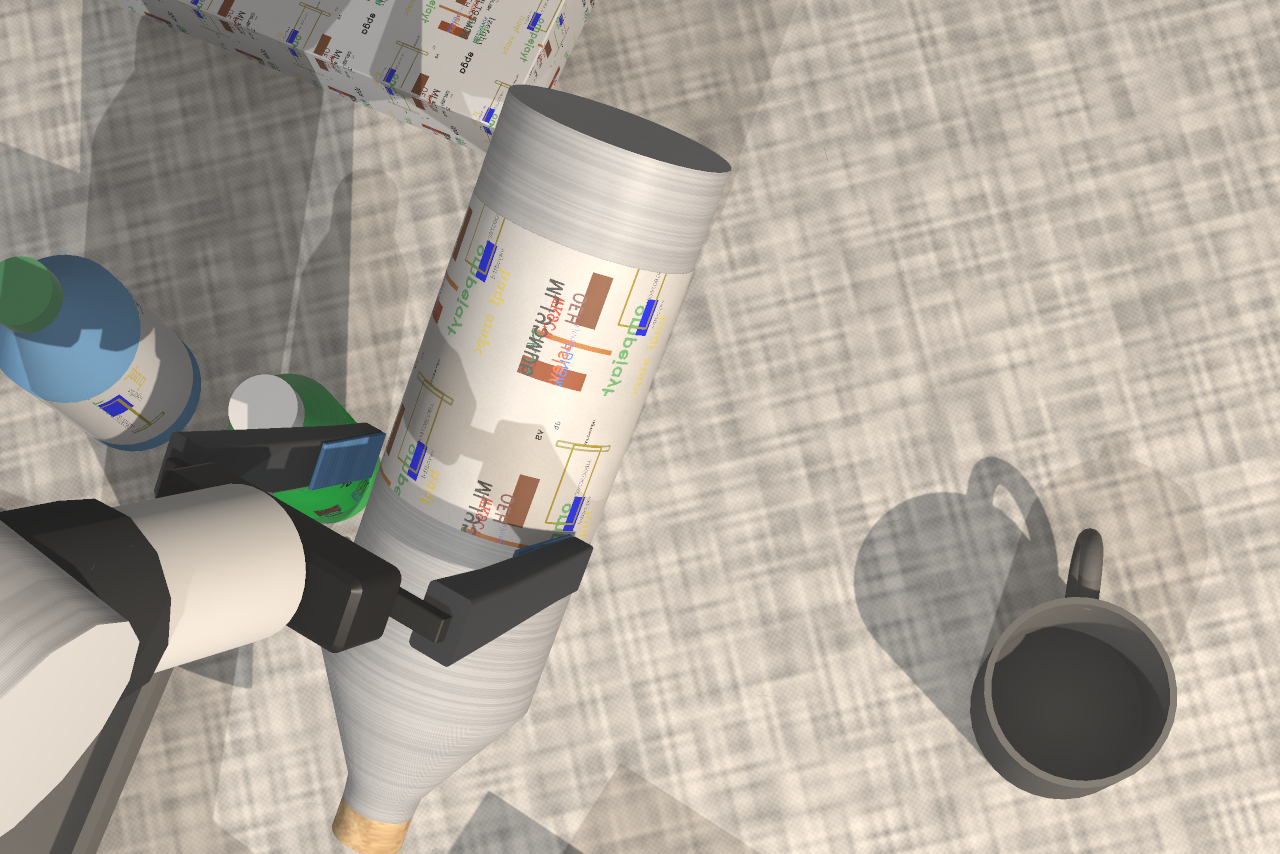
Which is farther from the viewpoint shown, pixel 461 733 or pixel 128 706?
pixel 128 706

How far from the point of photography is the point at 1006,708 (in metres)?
0.984

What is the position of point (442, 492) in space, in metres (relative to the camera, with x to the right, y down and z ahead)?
(-0.073, 0.024, 0.797)

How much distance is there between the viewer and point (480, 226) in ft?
2.573

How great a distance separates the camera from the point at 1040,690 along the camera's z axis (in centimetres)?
98.4

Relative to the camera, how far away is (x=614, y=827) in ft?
3.244

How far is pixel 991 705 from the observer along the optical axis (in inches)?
35.80

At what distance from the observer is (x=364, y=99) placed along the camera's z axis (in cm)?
106.8

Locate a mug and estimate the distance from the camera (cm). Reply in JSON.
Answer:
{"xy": [1074, 690], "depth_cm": 98.3}

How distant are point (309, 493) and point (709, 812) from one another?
9.23 inches

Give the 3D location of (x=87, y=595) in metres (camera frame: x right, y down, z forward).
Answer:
(-0.147, 0.045, 0.570)

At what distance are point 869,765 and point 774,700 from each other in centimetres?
5.3

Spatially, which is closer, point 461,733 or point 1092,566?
point 461,733

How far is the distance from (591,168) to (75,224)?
41.6cm

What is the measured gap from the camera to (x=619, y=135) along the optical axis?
78.0cm

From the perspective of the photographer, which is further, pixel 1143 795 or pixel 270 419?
pixel 1143 795

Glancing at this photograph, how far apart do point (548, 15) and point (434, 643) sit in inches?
16.31

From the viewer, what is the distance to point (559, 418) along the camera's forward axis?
0.786 meters
